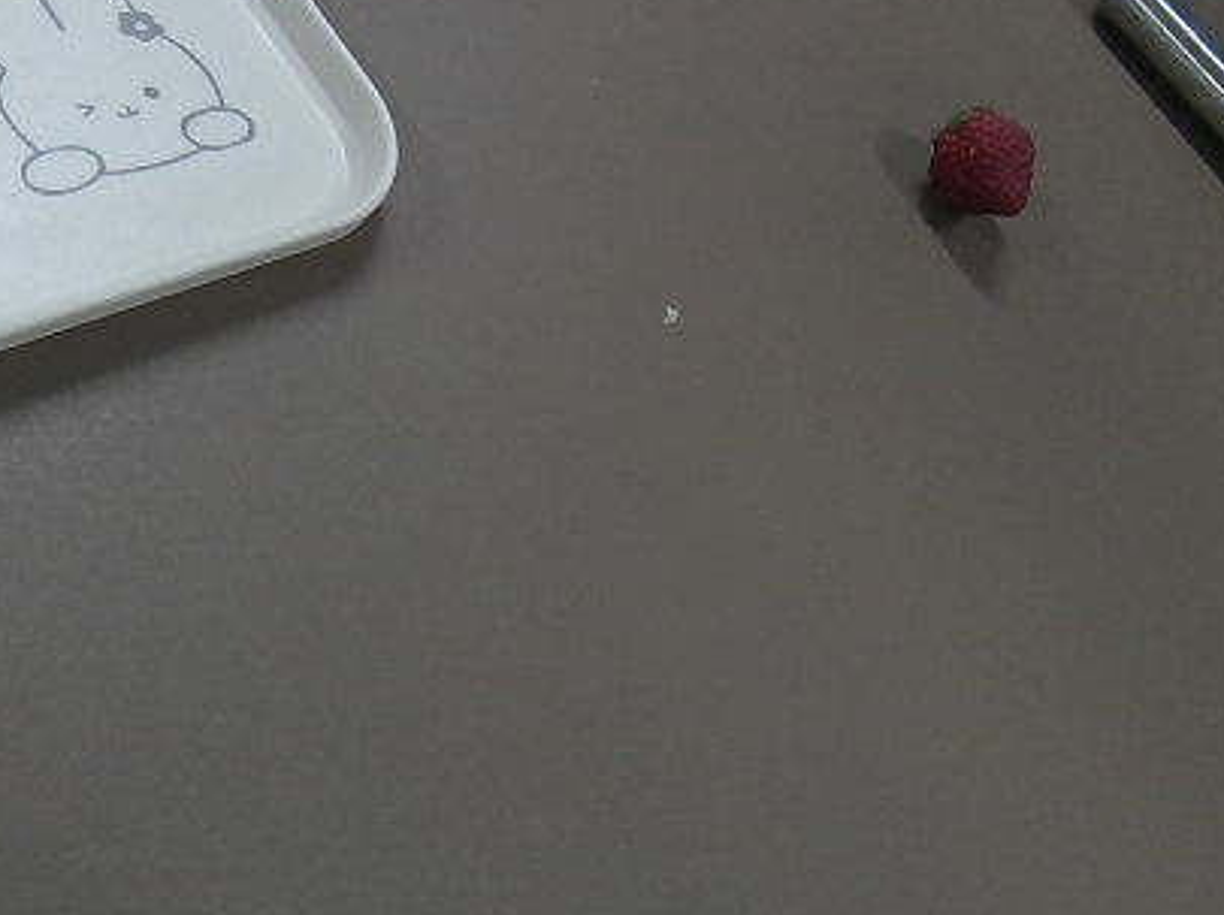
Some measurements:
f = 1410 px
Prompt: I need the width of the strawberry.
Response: 3.0 cm

